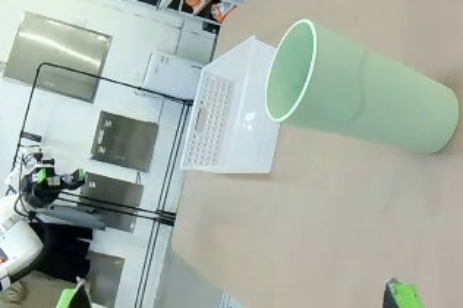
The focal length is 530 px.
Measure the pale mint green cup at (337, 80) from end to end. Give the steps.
Physical size ≈ 17.1 cm
Edges: (272, 66), (458, 107)
Size in the image = √((458 - 272)² + (107 - 66)²) = 190 px
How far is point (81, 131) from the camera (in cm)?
410.4
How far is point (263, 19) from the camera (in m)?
1.014
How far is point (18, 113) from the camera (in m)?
3.963
